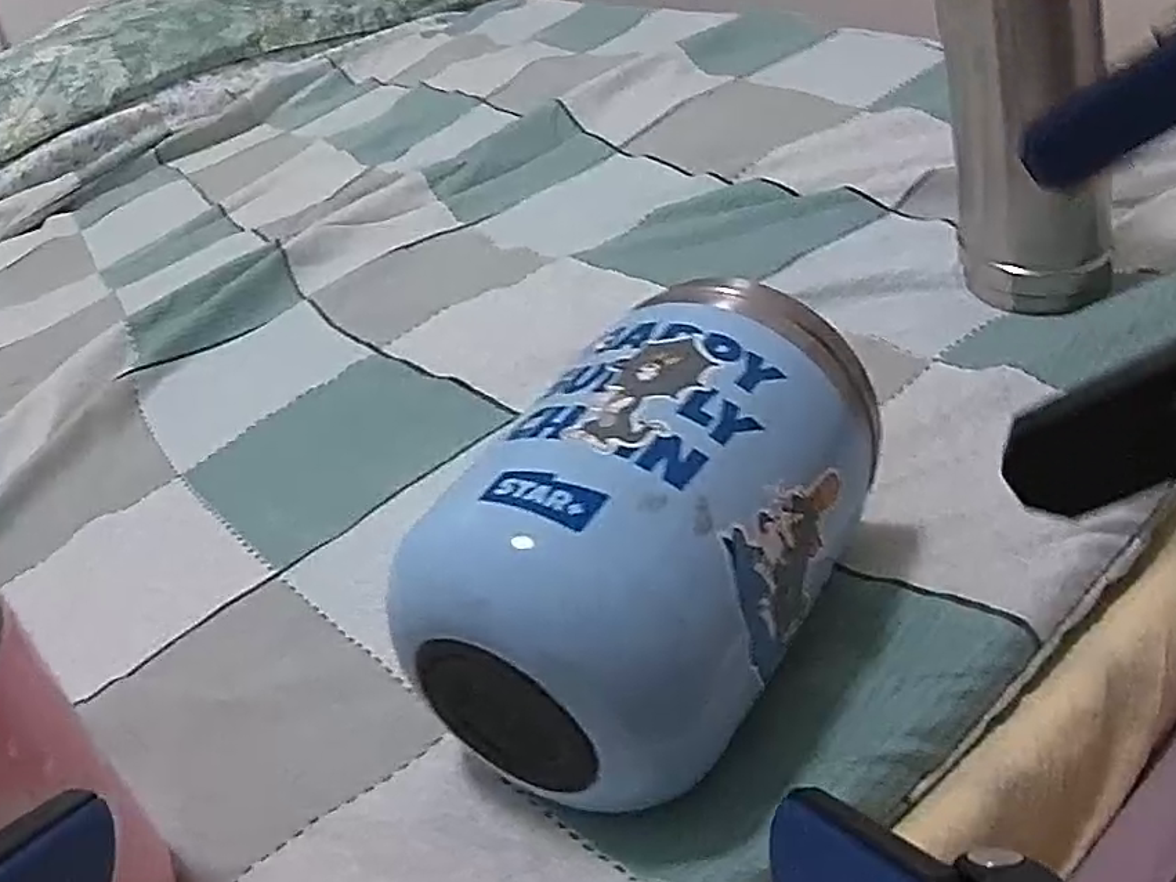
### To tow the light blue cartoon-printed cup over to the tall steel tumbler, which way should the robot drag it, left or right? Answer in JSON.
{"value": "right"}

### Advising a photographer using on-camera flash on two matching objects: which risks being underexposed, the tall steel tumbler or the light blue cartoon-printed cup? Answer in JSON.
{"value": "the tall steel tumbler"}

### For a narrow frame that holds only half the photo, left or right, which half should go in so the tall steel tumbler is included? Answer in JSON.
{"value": "right"}

